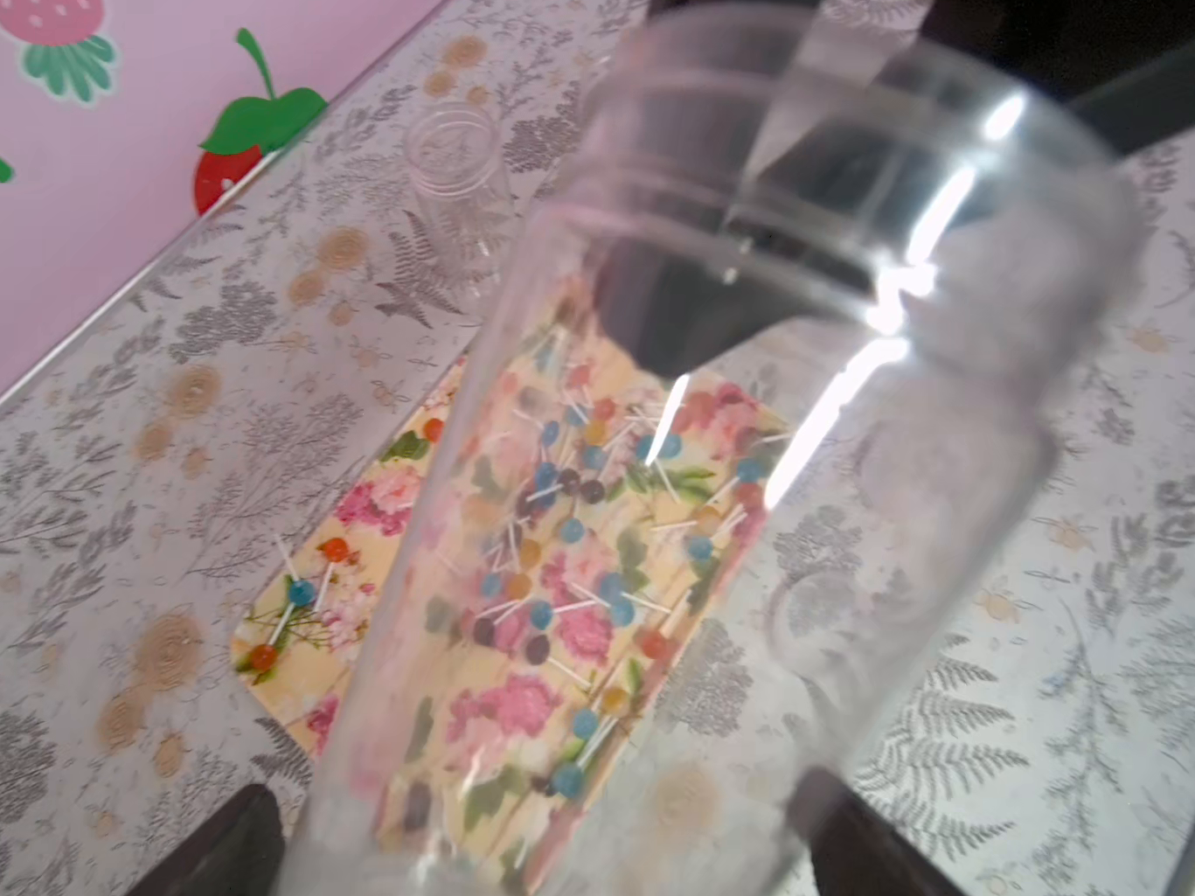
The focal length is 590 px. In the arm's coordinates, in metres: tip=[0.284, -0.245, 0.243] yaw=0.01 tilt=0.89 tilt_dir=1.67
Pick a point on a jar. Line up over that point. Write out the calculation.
Jar: pixel (705, 399)
Spot straight below the gripper: (604, 769)
Error right in the image: about 0.021 m
Error up in the image: about 0.035 m
Image right, in the arm's axes = (cos(yaw), sin(yaw)) = (cos(0.01), sin(0.01)) = (1.000, 0.010)
Image up, in the arm's axes = (-sin(yaw), cos(yaw)) = (-0.010, 1.000)
Move = error right * image right + error up * image up = 0.021 * (1.000, 0.010) + 0.035 * (-0.010, 1.000) = (0.021, 0.035) m
Target = tip + move = (0.284, -0.245) + (0.021, 0.035) = (0.305, -0.210) m
Distance to move = sqrt(0.021^2 + 0.035^2) = 0.041 m
Lined up to begin with (within 0.02 m)? 0.041 >= 0.02, so no
